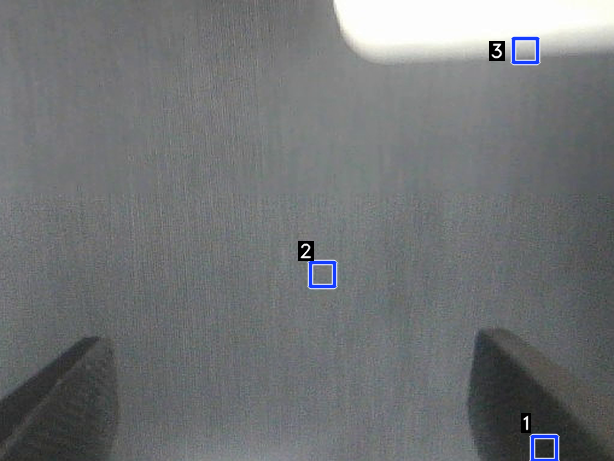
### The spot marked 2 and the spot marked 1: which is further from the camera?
The spot marked 2

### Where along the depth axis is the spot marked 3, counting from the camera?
37.1cm

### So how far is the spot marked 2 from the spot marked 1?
28.9cm

